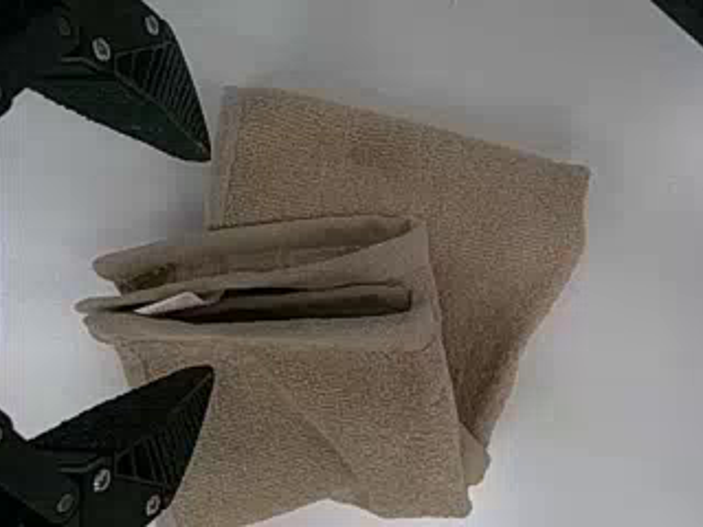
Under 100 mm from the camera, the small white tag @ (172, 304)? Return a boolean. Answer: False
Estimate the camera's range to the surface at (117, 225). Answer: 246 mm.
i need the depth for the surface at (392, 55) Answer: 218 mm.
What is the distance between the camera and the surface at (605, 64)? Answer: 217 mm.
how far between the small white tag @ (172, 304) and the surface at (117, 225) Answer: 62 mm.
